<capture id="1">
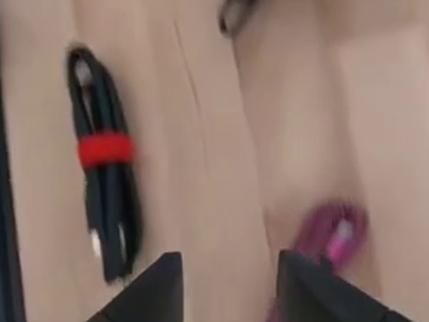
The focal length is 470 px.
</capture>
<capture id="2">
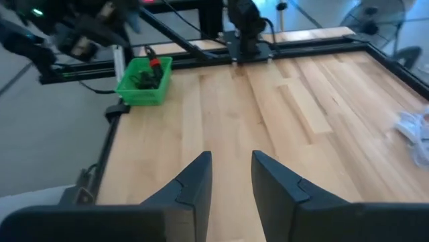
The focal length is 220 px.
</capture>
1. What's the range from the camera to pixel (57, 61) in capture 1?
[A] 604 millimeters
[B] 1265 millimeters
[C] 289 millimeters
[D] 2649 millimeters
C
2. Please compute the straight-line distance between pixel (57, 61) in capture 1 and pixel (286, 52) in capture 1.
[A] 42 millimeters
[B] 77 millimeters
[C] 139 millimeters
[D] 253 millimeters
C
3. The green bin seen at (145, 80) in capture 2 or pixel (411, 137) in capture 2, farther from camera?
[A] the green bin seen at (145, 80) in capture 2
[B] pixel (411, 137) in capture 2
A
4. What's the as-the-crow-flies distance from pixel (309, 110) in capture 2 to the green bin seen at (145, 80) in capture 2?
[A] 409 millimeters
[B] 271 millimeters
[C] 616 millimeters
A
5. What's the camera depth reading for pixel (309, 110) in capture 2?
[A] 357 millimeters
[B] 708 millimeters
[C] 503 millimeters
C
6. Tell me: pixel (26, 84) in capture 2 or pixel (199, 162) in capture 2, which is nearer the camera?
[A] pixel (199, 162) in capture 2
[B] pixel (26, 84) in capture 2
A
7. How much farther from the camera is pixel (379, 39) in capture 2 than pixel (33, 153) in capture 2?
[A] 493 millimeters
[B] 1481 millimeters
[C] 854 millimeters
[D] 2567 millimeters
A
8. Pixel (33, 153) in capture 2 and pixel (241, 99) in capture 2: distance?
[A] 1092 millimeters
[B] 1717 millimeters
B
